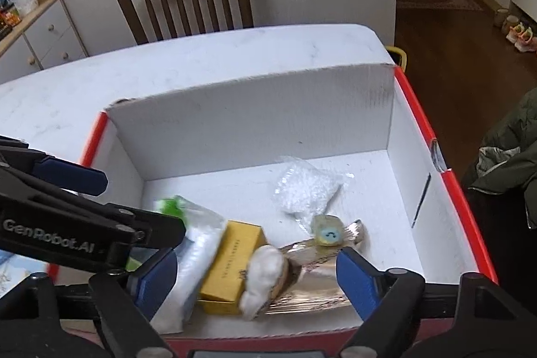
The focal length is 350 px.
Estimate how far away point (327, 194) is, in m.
0.318
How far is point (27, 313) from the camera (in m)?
0.071
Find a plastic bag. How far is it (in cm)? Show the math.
Location: (204, 226)
Endpoints: (186, 320), (192, 202)
Apparent size = sqrt((192 - 186)^2 + (320 - 202)^2) = 118 px
True size: about 9.3 cm
Distance from the camera = focal length * true size / apparent size = 350 * 9.3 / 118 = 27.6 cm
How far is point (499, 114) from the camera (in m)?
1.333
